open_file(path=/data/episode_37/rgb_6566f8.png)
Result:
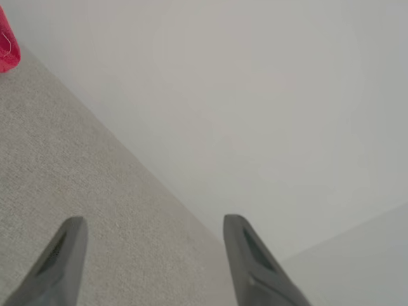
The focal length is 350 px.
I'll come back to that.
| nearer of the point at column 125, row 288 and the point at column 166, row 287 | The point at column 125, row 288. |
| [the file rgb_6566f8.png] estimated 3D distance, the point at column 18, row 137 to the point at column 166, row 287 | 180 millimetres. |
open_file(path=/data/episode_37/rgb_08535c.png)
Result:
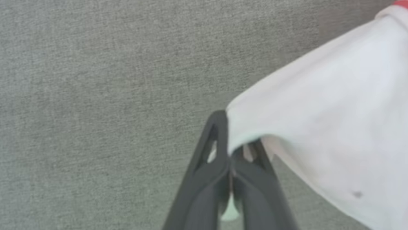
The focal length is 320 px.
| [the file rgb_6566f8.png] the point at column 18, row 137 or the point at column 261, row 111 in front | The point at column 18, row 137. |
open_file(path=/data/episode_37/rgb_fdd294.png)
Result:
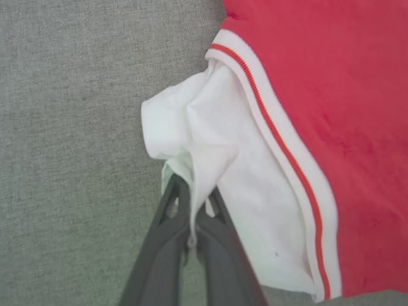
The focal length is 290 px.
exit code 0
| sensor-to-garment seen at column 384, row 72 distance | 170 millimetres. |
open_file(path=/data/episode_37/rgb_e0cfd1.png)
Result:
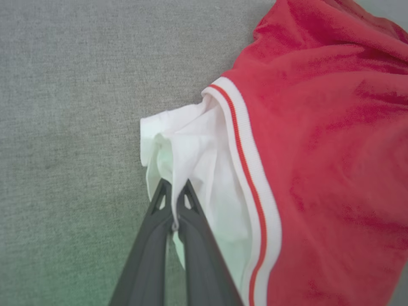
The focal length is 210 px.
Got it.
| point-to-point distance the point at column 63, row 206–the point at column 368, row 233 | 197 millimetres. |
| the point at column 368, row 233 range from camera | 156 millimetres. |
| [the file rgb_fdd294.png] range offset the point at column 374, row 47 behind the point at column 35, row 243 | 27 millimetres. |
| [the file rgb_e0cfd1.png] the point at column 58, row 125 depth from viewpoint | 114 millimetres. |
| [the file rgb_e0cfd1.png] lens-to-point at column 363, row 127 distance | 179 millimetres. |
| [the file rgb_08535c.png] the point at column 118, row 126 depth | 186 millimetres. |
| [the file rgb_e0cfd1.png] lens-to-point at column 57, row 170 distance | 108 millimetres. |
